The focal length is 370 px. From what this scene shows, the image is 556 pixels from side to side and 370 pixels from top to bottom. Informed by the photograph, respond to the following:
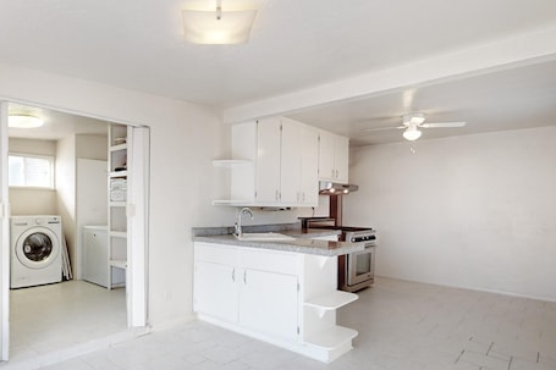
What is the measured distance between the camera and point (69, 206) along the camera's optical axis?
5.42 metres

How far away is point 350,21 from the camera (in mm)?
2116

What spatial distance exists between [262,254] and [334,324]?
0.91m

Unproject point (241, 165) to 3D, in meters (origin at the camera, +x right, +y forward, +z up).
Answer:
(-0.42, 4.04, 0.21)

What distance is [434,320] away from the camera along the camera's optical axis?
4.07 m

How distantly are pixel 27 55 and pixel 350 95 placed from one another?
2.39 metres

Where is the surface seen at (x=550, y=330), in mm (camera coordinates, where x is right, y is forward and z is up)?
(2702, 3899, -1464)

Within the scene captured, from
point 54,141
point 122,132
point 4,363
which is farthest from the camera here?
point 54,141

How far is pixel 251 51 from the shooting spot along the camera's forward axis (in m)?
2.49

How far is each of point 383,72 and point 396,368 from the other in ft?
7.40

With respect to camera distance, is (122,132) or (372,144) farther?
(372,144)

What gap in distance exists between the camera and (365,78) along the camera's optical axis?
9.85 ft

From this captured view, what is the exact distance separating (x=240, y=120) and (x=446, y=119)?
2416 millimetres

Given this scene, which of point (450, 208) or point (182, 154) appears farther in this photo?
point (450, 208)

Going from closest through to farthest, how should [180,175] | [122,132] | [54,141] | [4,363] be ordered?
[4,363]
[180,175]
[122,132]
[54,141]

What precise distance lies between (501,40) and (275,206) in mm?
2764

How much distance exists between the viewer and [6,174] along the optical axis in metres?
2.57

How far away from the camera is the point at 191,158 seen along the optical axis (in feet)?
12.5

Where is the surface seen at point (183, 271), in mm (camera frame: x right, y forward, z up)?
(-986, 3713, -904)

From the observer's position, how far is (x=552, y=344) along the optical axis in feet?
11.5

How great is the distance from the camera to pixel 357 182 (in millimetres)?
6687

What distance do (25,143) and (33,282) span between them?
2.18m
